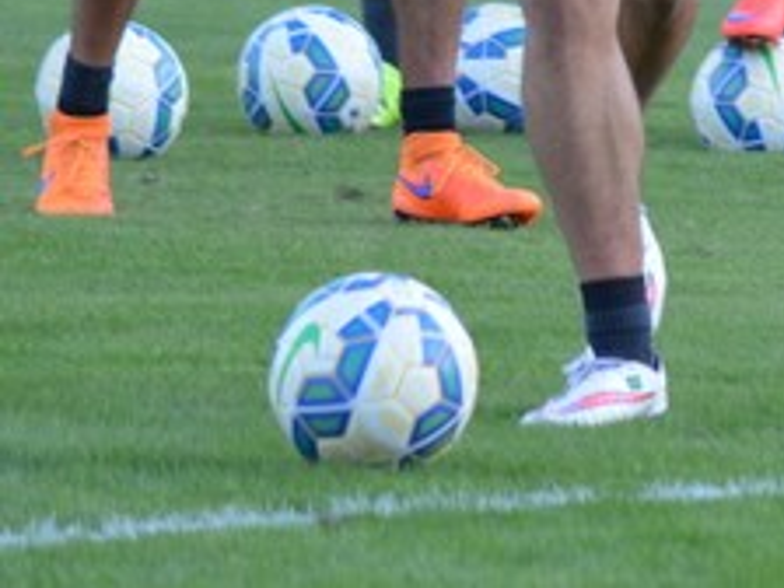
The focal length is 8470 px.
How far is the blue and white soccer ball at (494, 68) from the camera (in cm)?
1943.7
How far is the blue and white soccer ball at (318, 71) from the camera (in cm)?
1917.2
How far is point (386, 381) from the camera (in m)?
11.77
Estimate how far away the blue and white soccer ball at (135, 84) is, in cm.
1803.1
